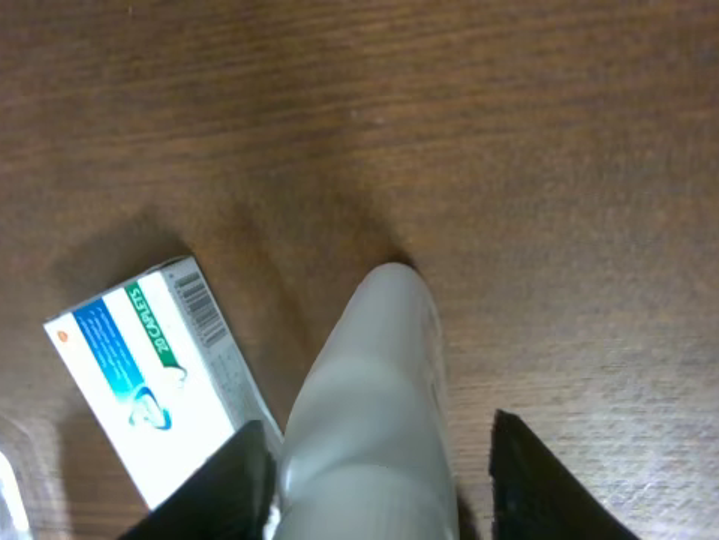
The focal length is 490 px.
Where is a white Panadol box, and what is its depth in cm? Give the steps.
Position in the image: (146, 345)
Edges: (97, 418), (237, 348)
Size in pixels = sqrt((237 - 97)^2 + (418 - 348)^2) = 157 px
Actual size ≈ 5.4 cm
Depth = focal length * actual size / size in pixels = 490 * 5.4 / 157 = 16.9 cm
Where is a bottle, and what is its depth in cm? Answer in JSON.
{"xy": [366, 479], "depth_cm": 7.7}
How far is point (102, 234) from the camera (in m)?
0.185
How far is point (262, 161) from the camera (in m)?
0.170
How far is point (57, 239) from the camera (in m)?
0.188
